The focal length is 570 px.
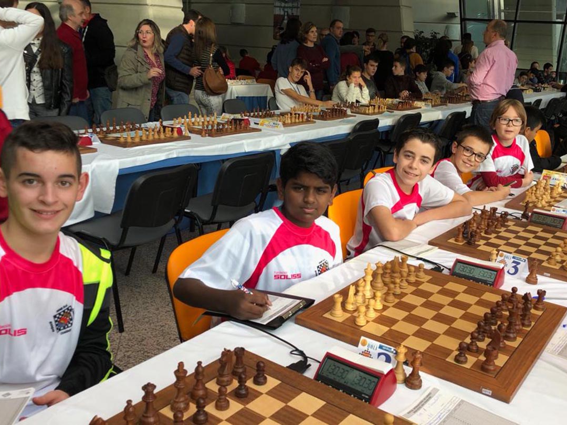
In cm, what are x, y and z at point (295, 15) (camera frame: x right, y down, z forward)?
(31, -504, 1462)

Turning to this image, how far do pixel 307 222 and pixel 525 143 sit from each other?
2.86m

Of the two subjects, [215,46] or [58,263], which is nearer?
[58,263]

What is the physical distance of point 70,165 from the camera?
1.60m

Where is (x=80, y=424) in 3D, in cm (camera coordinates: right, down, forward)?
(-42, 44, 117)

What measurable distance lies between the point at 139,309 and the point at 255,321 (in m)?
1.97

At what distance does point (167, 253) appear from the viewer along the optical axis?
438cm

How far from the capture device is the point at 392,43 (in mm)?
14166

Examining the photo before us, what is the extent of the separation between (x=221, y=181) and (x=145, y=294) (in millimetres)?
877

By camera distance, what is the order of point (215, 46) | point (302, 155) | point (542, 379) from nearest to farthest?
point (542, 379) → point (302, 155) → point (215, 46)

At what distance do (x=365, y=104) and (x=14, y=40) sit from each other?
13.4ft

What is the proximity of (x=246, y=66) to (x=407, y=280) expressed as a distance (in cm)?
1046

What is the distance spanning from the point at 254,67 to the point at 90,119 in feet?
19.1

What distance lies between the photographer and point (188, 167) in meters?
3.36

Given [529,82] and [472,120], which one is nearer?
[472,120]

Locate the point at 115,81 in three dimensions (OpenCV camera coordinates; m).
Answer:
(-2.11, -1.65, 7.12)

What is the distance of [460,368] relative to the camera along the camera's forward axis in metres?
1.45

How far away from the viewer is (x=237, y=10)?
1495 centimetres

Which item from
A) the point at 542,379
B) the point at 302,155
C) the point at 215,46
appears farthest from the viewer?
the point at 215,46

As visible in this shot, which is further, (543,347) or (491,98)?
(491,98)

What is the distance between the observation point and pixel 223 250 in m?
1.97

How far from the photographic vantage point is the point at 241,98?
8498mm

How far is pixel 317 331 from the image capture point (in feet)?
5.37
